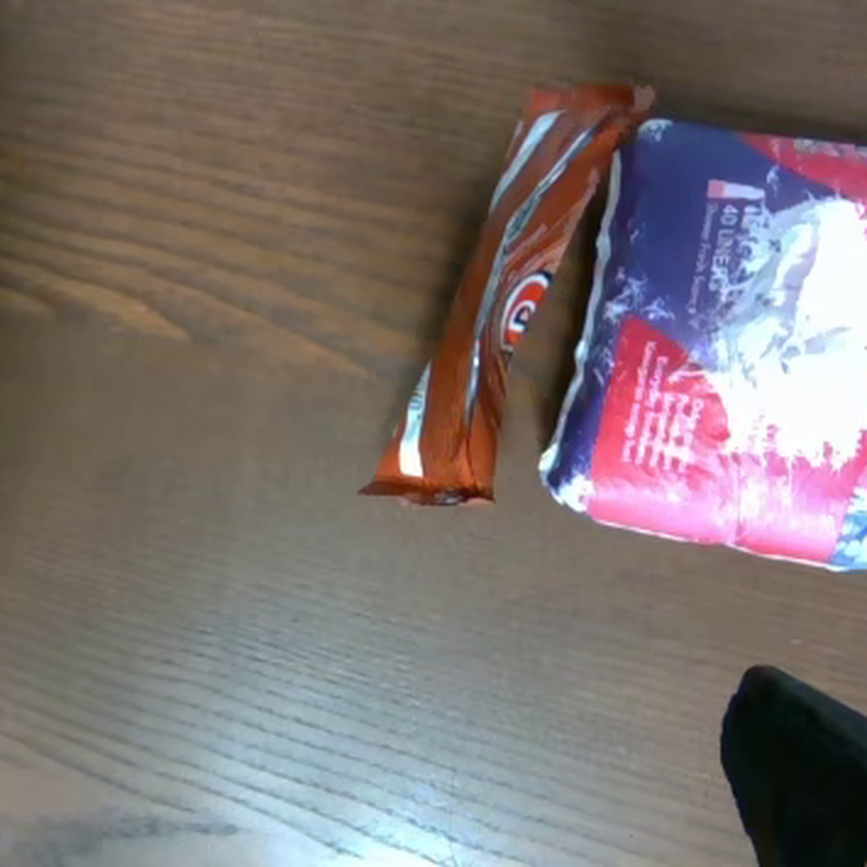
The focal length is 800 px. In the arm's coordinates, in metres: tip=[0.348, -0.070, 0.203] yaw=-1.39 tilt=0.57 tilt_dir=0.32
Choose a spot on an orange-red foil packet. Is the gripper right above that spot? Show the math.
Orange-red foil packet: at (438, 465)
Spot straight below the gripper: (391, 577)
Error right in the picture: about 0.018 m
Error up in the picture: about 0.041 m
Picture right, in the arm's axes = (cos(yaw), sin(yaw)) = (cos(-1.39), sin(-1.39)) = (0.180, -0.984)
Picture up, in the arm's axes = (-sin(yaw), cos(yaw)) = (0.984, 0.180)
Move = error right * picture right + error up * picture up = 0.018 * (0.180, -0.984) + 0.041 * (0.984, 0.180) = (0.044, -0.010) m
Target = tip + move = (0.348, -0.070) + (0.044, -0.010) = (0.392, -0.080) m
Distance to move = sqrt(0.044^2 + (-0.010)^2) = 0.045 m
Lined up (within 0.02 m)? 0.045 >= 0.02, so no
